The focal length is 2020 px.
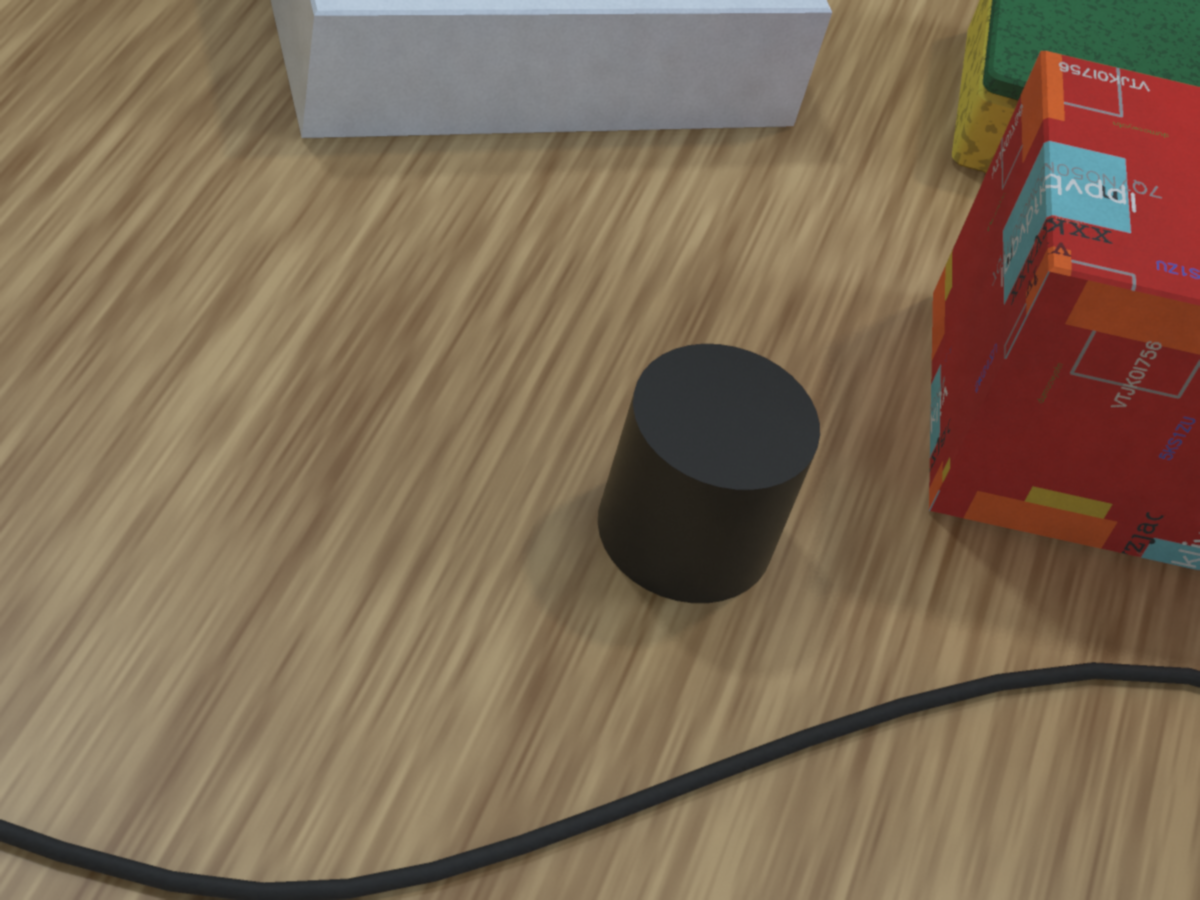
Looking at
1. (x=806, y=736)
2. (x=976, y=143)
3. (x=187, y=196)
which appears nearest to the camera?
(x=806, y=736)

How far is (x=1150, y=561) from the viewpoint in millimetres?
434

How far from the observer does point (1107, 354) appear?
1.279 ft

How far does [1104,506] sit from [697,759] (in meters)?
0.11

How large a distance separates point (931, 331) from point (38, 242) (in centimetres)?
20.0

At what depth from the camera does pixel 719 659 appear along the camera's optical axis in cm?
39.6

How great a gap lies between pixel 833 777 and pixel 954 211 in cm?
17.1

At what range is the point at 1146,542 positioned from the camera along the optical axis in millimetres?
429

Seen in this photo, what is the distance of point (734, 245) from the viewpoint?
0.47 metres

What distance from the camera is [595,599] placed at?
1.310ft

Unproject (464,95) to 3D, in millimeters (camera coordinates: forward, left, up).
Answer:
(470, 31, 82)

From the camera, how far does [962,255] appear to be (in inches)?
17.78

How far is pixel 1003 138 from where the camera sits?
437mm

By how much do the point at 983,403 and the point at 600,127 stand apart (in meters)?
0.13

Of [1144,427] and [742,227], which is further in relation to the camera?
[742,227]

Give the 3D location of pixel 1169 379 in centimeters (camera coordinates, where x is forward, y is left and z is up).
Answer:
(39.3, -11.1, 1.4)

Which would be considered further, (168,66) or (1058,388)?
(168,66)
